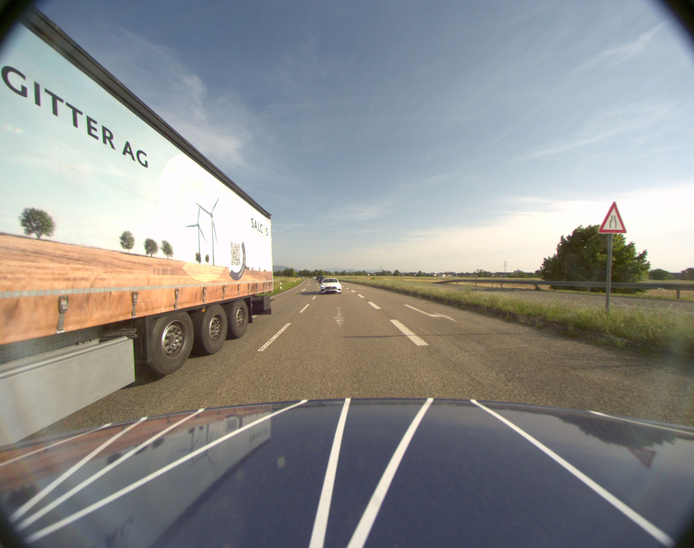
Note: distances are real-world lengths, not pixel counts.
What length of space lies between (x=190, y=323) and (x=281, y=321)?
190 inches

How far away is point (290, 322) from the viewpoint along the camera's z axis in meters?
8.99

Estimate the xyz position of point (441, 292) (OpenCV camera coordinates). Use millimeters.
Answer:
(5542, 967, 14526)

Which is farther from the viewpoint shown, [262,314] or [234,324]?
[262,314]

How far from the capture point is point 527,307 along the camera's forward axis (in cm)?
839

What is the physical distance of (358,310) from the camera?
459 inches

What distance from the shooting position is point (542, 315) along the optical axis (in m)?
7.20

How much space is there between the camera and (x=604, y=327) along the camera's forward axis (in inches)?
210

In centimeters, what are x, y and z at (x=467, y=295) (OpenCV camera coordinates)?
(604, 95, 1241)

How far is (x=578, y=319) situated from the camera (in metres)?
6.02

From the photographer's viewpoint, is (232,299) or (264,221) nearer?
(232,299)

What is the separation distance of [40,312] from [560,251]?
29431 millimetres

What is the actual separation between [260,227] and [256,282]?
2.00 m

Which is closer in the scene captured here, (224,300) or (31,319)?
(31,319)

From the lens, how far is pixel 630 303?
1110 cm

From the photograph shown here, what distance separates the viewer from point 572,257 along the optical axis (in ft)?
63.3

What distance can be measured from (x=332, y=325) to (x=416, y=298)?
9278mm

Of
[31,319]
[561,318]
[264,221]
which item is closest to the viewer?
[31,319]

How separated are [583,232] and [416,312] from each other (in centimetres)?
1919

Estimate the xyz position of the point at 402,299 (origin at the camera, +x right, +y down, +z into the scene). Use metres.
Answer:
(3.53, 1.48, 16.06)

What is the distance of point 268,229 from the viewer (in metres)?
9.15

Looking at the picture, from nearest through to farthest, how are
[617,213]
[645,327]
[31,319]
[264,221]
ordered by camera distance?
[31,319] < [645,327] < [617,213] < [264,221]

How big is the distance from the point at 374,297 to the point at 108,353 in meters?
15.7
